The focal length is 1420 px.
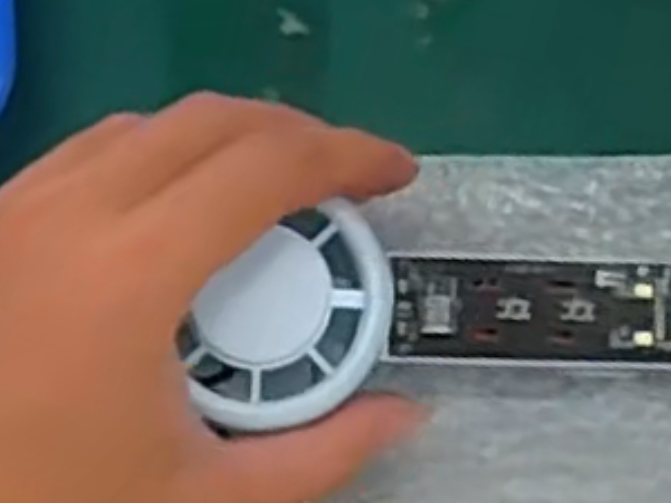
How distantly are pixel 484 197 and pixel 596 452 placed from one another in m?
0.072

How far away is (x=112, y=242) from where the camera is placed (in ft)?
0.906

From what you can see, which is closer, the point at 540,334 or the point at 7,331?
the point at 7,331

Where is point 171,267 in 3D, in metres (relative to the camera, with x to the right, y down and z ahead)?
(-0.032, 0.003, 0.276)

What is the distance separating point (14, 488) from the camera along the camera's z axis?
274mm

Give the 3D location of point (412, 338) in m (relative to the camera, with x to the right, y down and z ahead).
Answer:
(0.018, 0.020, 0.327)

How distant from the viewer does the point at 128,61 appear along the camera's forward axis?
1.271ft

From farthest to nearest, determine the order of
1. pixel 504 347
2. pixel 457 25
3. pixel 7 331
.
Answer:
1. pixel 457 25
2. pixel 504 347
3. pixel 7 331

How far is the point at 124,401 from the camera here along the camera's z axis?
27.5 centimetres

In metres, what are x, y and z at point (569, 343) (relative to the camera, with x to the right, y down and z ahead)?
(0.055, 0.021, 0.332)

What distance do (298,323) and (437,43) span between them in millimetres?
115

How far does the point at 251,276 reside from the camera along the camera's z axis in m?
0.311

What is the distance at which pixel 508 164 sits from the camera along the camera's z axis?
1.238 feet

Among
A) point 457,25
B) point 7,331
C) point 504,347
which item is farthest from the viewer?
point 457,25

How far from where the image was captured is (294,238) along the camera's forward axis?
0.313 metres

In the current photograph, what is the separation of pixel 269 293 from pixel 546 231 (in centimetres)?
9.6

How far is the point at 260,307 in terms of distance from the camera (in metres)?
0.311

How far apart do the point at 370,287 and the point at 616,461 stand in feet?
0.298

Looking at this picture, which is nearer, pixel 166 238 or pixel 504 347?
pixel 166 238

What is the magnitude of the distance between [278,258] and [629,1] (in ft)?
0.465

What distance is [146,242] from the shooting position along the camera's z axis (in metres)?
0.276

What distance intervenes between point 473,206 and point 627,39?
66mm
